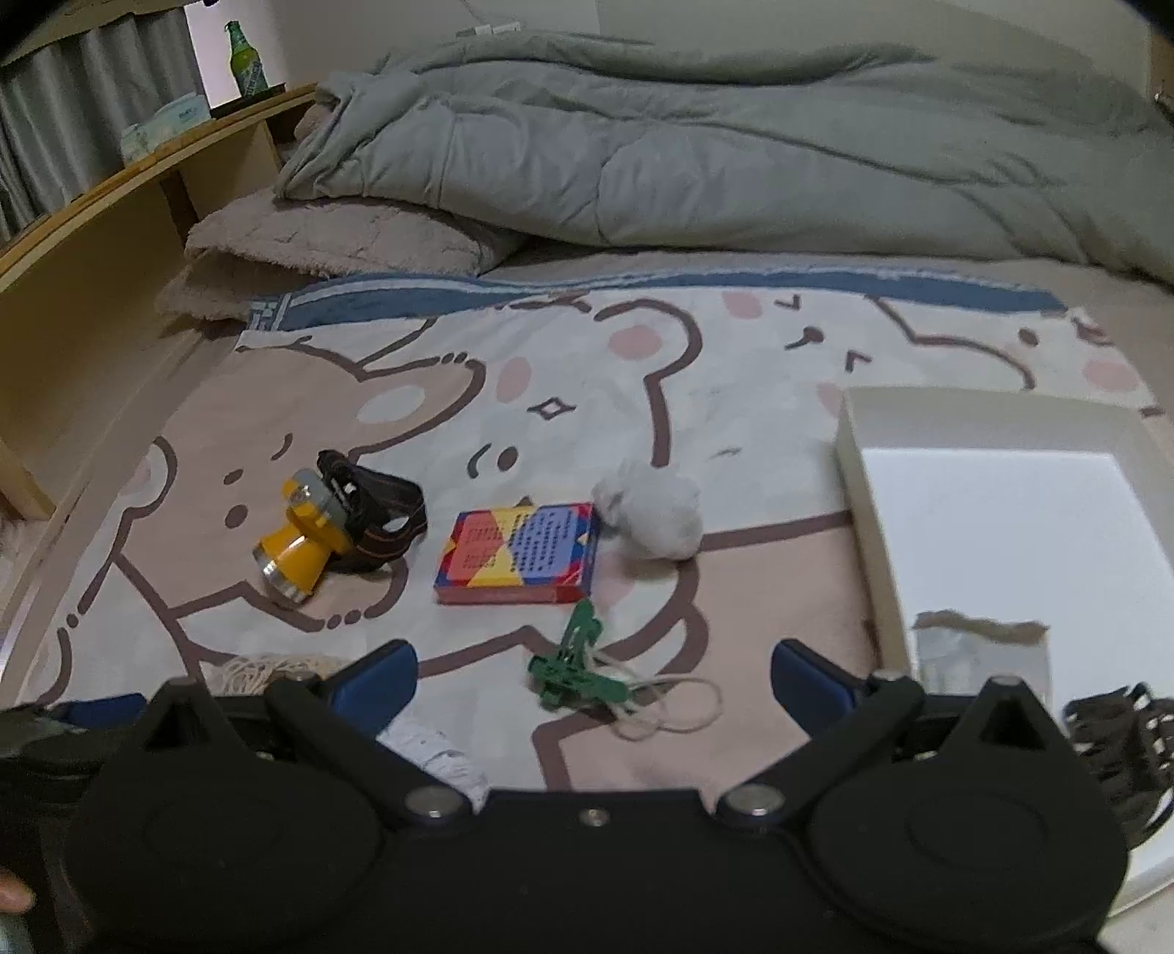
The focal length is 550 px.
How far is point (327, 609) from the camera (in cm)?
32.6
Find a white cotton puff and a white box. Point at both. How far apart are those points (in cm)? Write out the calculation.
White cotton puff: at (654, 505), depth ≈ 28.0 cm
White box: at (1009, 508), depth ≈ 28.9 cm
Gap in the image plane ≈ 24.4 cm
Depth gap = 28.9 - 28.0 = 0.9 cm
Straight-line distance = √(gap in the image plane² + depth gap²) = √(24.4² + 0.9²) = 24.4 cm
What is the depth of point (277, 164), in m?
0.720
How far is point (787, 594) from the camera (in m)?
0.282
